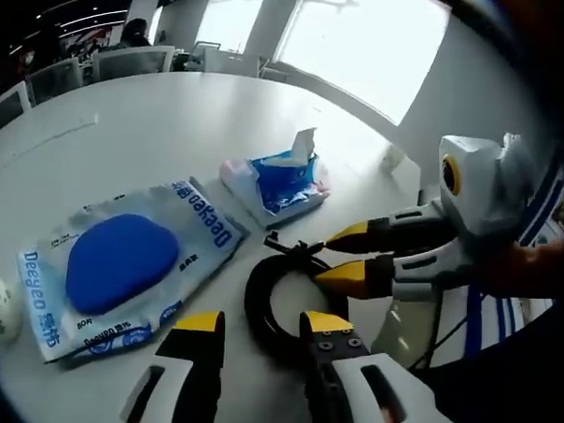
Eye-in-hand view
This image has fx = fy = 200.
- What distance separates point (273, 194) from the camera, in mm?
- ~225 millimeters.
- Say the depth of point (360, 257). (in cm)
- ~23.7 centimeters.
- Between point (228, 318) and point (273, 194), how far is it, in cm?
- ~13.9 centimeters.
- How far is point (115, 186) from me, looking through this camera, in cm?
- ~18.3 centimeters.
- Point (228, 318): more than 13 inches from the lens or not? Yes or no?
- No.
